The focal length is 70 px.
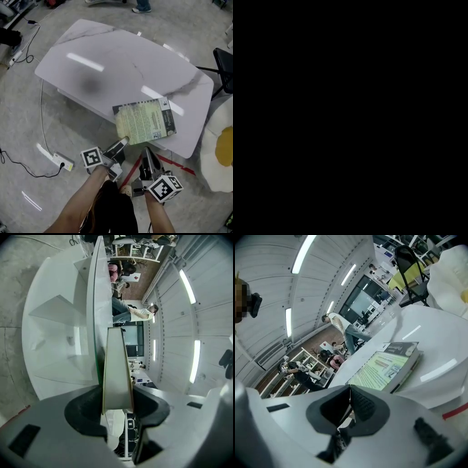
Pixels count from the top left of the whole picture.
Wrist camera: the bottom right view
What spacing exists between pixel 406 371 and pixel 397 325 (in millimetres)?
314

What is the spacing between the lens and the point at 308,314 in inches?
114.49

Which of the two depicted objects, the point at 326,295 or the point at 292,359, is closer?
the point at 292,359

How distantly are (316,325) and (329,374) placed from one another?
133.86 inches

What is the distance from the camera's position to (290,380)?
2.237 m

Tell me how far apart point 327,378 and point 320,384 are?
424mm

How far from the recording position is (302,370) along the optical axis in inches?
62.29

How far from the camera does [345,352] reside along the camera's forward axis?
13.785 ft

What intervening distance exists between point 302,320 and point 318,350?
1.752m

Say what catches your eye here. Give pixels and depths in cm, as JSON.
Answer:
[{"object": "book", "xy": [390, 365], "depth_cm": 18.2}]

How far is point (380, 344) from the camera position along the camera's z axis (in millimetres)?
391

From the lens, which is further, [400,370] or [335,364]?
[335,364]

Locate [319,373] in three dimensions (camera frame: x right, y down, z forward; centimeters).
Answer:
(-140.4, 99.2, 275.9)

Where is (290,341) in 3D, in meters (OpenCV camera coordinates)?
(-3.151, -0.529, 2.831)

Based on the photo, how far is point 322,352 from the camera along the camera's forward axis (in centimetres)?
280.8

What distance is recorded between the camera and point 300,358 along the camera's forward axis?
9.782 feet

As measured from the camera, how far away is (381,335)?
0.463m

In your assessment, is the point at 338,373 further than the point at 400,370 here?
Yes
